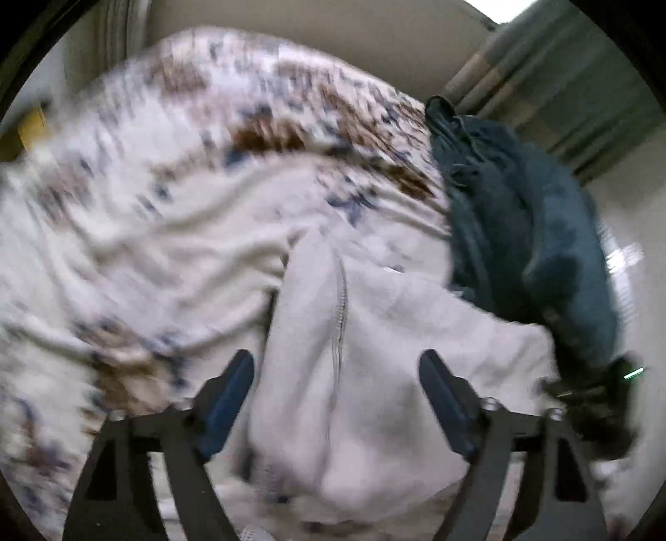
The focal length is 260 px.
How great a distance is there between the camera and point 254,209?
32.5 centimetres

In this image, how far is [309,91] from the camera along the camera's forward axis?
490 mm

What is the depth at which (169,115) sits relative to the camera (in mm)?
326

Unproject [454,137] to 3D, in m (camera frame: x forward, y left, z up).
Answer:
(0.542, -0.317, 0.374)

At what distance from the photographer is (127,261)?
234 mm

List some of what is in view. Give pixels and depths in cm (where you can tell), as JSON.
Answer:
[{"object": "floral blanket", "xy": [166, 233], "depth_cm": 26.4}, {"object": "pale beige garment", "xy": [366, 354]}]

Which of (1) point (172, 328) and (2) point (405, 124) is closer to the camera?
(1) point (172, 328)

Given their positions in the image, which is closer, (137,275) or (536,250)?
(137,275)

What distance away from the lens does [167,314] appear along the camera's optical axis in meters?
0.239

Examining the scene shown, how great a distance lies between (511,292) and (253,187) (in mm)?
463

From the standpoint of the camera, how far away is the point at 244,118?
387mm

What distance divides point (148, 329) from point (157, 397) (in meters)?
0.076

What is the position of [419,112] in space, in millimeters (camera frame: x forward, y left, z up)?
(631, -262, 513)

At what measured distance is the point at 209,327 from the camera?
10.01 inches

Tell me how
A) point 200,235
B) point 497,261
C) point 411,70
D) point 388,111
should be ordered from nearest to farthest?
point 200,235 → point 497,261 → point 388,111 → point 411,70

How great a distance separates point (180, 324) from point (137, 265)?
0.311ft

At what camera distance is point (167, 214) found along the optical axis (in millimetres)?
271

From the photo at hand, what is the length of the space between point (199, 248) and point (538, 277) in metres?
0.514
